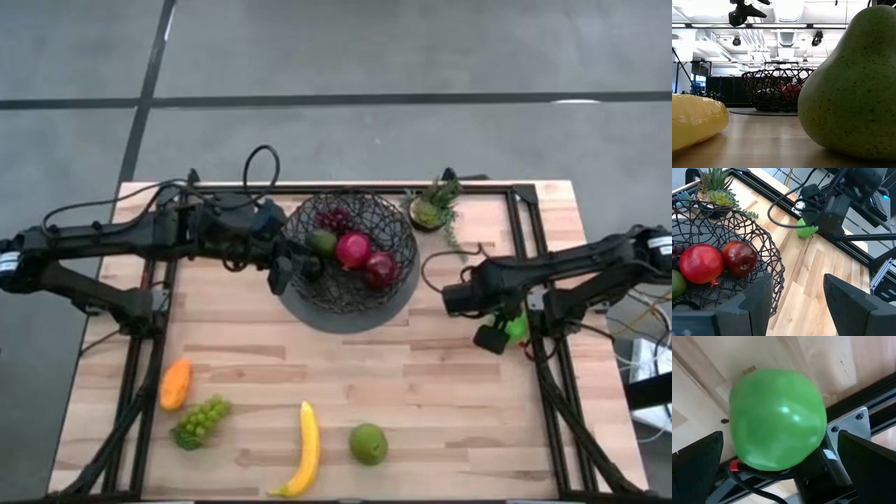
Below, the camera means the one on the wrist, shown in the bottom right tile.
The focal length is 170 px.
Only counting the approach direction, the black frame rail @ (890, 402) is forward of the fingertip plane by 8 cm.
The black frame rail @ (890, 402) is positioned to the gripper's right.
